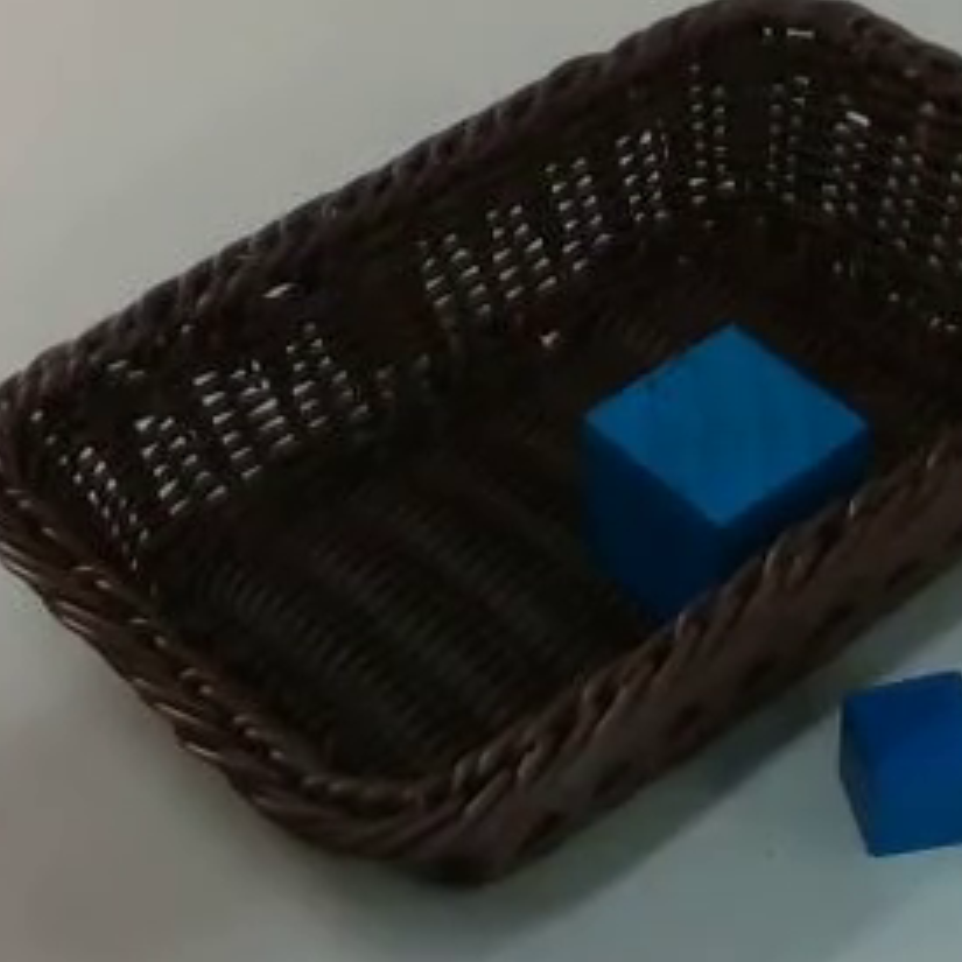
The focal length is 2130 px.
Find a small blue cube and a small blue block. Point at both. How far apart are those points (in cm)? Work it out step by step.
Small blue cube: at (718, 449), depth ≈ 50.1 cm
Small blue block: at (921, 767), depth ≈ 48.2 cm
Difference in the image plane ≈ 8.7 cm
Depth difference = 50.1 - 48.2 = 1.9 cm
Straight-line distance = √(difference in the image plane² + depth difference²) = √(8.7² + 1.9²) = 8.9 cm
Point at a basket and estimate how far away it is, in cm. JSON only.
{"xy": [292, 487], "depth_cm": 57.9}
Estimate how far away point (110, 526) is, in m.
0.55
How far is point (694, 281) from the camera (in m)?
0.64
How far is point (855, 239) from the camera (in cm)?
62.3
